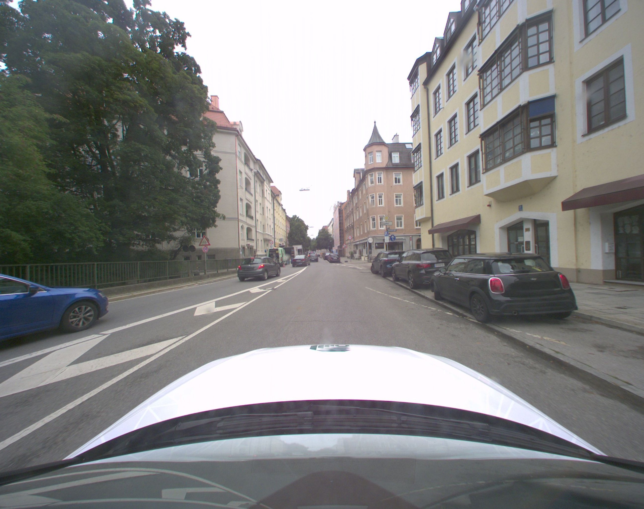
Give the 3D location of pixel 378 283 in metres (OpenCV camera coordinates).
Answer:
(2.62, 1.50, 12.14)

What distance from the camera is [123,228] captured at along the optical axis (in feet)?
57.4

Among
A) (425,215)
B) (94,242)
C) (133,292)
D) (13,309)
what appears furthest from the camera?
(425,215)

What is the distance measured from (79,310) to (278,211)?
66.4 m

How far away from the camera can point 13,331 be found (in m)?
4.09

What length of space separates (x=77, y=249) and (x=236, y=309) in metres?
13.8

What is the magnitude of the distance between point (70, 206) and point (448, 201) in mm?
22177

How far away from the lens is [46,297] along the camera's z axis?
4.57m

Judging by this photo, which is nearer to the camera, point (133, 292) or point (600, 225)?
point (600, 225)

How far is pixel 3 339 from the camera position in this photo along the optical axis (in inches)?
157

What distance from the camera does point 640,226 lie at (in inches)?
285

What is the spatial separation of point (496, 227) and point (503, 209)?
95 centimetres

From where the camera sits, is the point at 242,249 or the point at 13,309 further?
the point at 242,249

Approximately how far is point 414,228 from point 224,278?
29429 mm

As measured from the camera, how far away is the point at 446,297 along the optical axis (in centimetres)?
691

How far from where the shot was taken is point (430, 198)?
19.4m

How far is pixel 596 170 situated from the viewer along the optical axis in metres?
7.96

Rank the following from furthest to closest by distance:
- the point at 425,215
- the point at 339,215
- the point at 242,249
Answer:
the point at 339,215 → the point at 242,249 → the point at 425,215

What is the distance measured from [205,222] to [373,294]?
54.0 feet

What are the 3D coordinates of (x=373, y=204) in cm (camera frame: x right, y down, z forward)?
(807, -810, 4108)

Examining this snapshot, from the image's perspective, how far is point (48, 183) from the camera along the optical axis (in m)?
8.86

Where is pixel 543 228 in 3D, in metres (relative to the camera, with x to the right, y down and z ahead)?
(9.68, -1.11, 10.74)

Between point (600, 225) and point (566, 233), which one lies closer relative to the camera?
point (600, 225)
